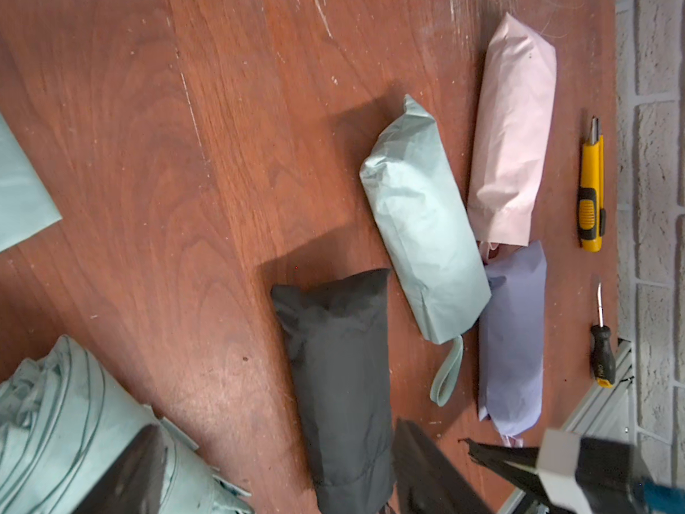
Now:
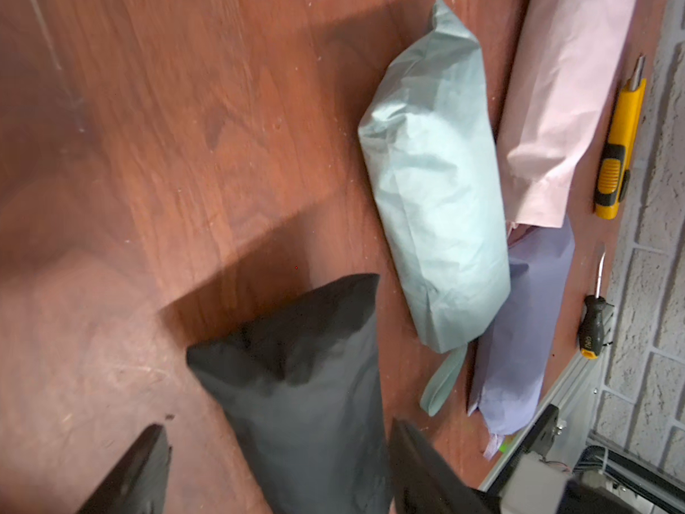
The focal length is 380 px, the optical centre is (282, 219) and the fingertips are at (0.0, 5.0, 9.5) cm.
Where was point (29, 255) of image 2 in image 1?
[180, 242]
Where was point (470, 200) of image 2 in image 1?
[439, 218]
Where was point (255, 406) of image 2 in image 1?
[311, 330]
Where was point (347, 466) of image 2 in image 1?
[367, 401]
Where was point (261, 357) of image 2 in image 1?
[314, 297]
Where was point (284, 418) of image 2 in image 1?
[329, 343]
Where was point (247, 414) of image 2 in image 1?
[304, 335]
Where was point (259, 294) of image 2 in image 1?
[301, 280]
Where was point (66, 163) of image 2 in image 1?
[200, 193]
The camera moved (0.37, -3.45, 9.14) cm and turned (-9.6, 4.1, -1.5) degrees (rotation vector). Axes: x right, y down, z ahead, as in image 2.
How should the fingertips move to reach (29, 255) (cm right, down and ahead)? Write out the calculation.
Match in image 1: (180, 242)
Lens distortion: small
Without the rotation = (180, 242) rotated by (9.6, -4.1, 1.5) degrees = (150, 175)
Disparity in x = 150 - 29 = 121 px
Pixels from centre = 150 - 282 = -132 px
Depth = (focal length × move right - pixels from centre × move ahead) / disparity = (380 × 0.37 - (-132) × 9.14) / 121 = (140.6 - (-1206.48)) / 121 = 1347.08 / 121 = 11.1 cm
Right of the camera = (x - centre x) × depth / focal length = (29 - 282) × 11.1 / 380 = -7.4 cm
Down from the camera = (y - centre y) × depth / focal length = (255 - 219) × 11.1 / 380 = 1.1 cm
Offset = (right, down, depth) - fingertips = (-7.4, 1.1, 11.1) - (0.0, 5.0, 9.5) = (-7.4, -3.9, 1.6) cm
Between the fingers? no
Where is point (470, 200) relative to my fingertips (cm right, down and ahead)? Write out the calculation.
Match in image 1: (439, 218)
Lens distortion: small
Without the rotation = (439, 218) rotated by (9.6, -4.1, 1.5) degrees = (411, 158)
Disparity in x = 411 - 470 = -59 px
Pixels from centre = 411 - 282 = 129 px
Depth = (focal length × move right - pixels from centre × move ahead) / disparity = (380 × 0.37 - 129 × 9.14) / (-59) = (140.6 - 1179.06) / (-59) = -1038.46 / (-59) = 17.6 cm
Right of the camera = (x - centre x) × depth / focal length = (470 - 282) × 17.6 / 380 = 8.7 cm
Down from the camera = (y - centre y) × depth / focal length = (200 - 219) × 17.6 / 380 = -0.9 cm
Offset = (right, down, depth) - fingertips = (8.7, -0.9, 17.6) - (0.0, 5.0, 9.5) = (8.7, -5.9, 8.1) cm
Between the fingers? no
